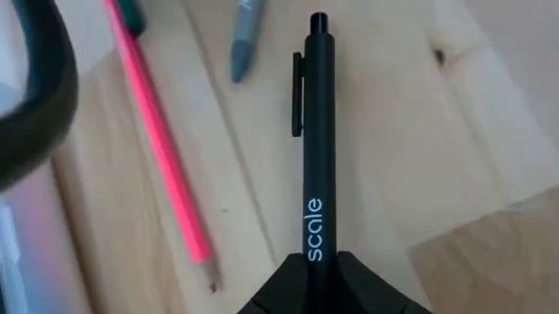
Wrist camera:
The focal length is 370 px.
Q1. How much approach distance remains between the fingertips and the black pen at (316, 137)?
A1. about 1.3 centimetres

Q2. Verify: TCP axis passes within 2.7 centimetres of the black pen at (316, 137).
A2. nope

